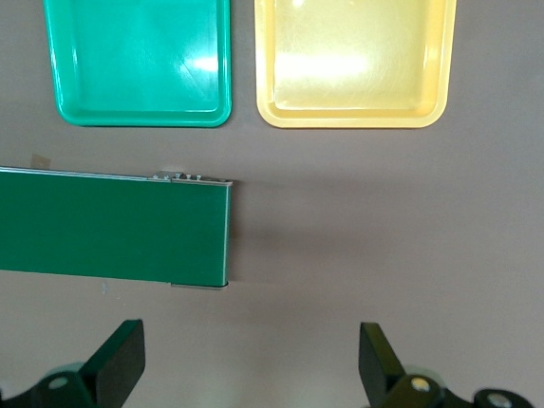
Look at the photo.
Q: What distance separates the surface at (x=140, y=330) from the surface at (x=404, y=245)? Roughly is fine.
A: approximately 50 cm
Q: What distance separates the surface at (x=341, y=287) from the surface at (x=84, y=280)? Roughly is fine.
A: approximately 43 cm
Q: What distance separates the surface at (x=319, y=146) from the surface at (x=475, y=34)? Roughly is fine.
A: approximately 27 cm
